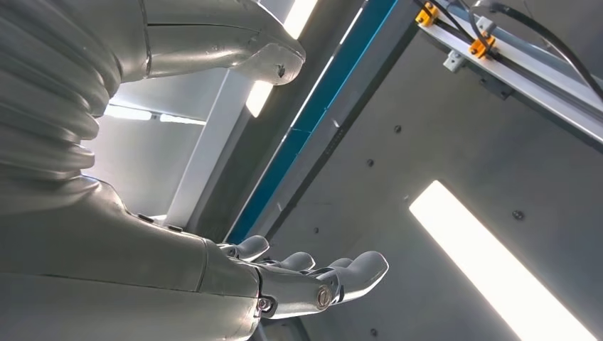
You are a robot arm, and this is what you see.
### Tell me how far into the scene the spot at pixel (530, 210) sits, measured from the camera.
About 175.1 centimetres

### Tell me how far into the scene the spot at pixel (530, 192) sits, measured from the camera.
About 175.1 centimetres

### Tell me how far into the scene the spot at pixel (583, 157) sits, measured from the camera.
About 160.3 centimetres

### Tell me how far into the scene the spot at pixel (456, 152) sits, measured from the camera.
About 203.8 centimetres

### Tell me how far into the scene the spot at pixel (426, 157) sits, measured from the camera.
About 218.0 centimetres

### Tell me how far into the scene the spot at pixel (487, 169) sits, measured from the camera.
About 190.8 centimetres

